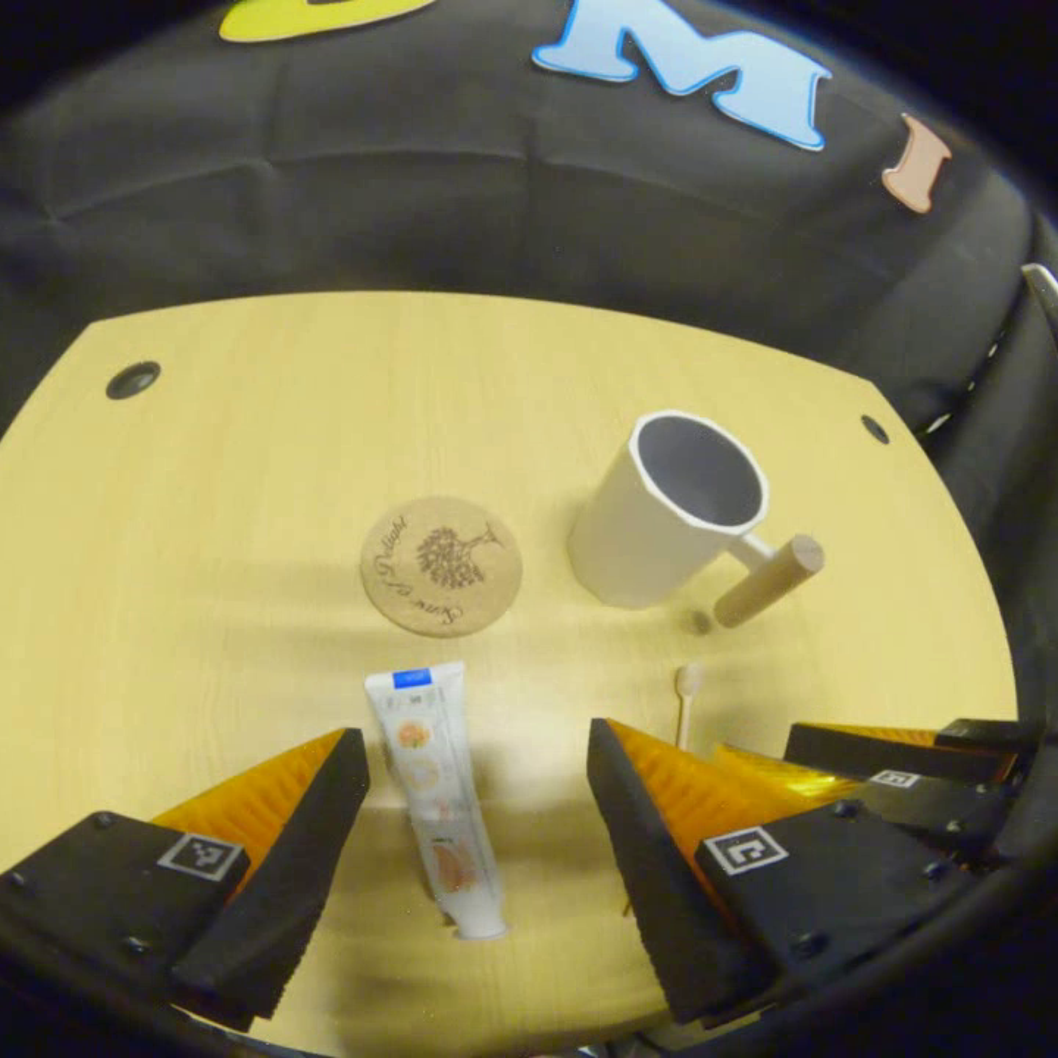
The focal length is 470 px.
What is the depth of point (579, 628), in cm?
25.3
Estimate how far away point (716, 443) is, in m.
0.206
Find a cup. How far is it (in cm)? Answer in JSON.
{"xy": [644, 538], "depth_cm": 20.3}
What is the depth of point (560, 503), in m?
0.293
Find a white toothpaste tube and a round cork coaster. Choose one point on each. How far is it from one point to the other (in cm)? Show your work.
White toothpaste tube: at (416, 695), depth ≈ 21.4 cm
Round cork coaster: at (441, 563), depth ≈ 25.6 cm
Offset across the image ≈ 7.1 cm
Depth offset = 25.6 - 21.4 = 4.2 cm
Distance = sqrt(offset across the image^2 + depth offset^2) = sqrt(7.1^2 + 4.2^2) = 8.2 cm
